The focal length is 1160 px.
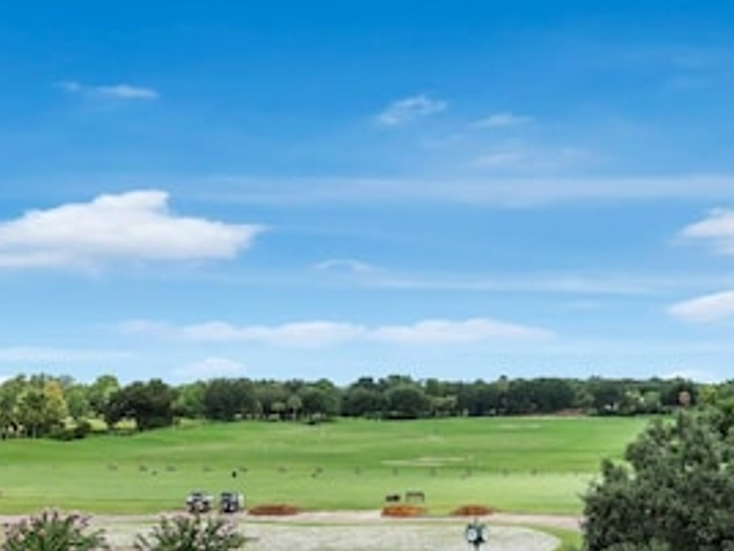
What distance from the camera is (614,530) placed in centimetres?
4163

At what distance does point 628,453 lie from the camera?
43.7m

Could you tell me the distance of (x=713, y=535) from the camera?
39.4m

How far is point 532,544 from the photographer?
237 feet

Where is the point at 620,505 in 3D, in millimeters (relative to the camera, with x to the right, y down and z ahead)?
(9301, 8470, 41332)

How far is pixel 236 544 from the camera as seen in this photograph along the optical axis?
44.2 metres

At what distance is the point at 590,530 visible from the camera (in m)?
42.4

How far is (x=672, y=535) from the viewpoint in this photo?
132ft

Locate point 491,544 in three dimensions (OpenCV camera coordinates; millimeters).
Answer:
(7940, 17217, 72590)

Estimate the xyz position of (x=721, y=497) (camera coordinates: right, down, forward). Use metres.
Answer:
(12.71, 7.95, 39.91)

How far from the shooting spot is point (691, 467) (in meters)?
41.0

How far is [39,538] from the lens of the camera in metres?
43.0
